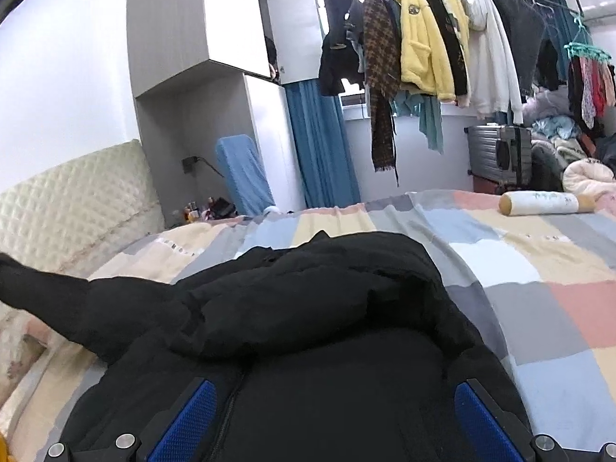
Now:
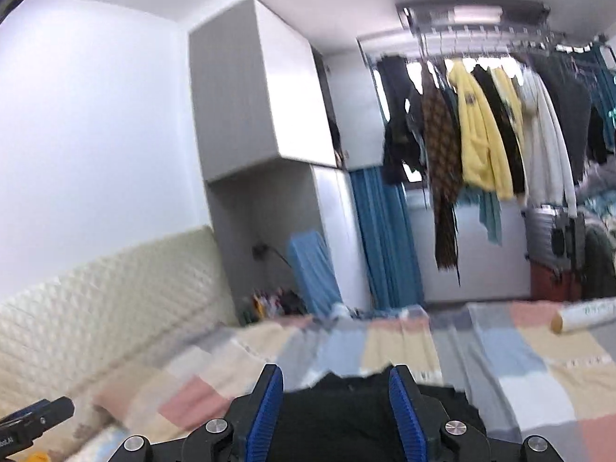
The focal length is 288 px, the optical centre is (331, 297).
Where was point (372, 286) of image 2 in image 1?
[307, 195]
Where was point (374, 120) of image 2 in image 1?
[313, 37]
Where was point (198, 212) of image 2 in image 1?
[126, 127]
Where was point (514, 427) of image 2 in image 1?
[474, 282]
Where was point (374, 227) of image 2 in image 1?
[309, 139]
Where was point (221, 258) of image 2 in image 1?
[149, 170]
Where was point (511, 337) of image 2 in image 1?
[455, 214]
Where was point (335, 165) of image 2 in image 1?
[270, 77]
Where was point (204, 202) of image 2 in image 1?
[133, 117]
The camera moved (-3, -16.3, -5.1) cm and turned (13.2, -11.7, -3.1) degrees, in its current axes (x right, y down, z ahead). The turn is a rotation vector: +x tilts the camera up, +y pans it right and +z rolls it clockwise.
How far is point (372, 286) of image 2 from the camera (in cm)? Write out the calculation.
Same point in image 1: (307, 195)
Lens distortion: small
With the camera's turn undone = (307, 195) rotated by (-13.2, 11.7, 3.1) degrees = (370, 265)
Shift in y = 265 - 286 = -21 px
Pixels from centre = 265 - 297 = -32 px
Depth = (focal length * move down - pixels from centre * move ahead) / shift = (288 * (-16.3) - (-32) * (-5.1)) / (-21) = (-4694.4 - 163.2) / (-21) = -4857.6 / (-21) = 231.3 cm
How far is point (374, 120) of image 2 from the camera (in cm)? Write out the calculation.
Same point in image 1: (313, 37)
Lens distortion: too large to triangulate
Estimated depth ≈ 182.3 cm
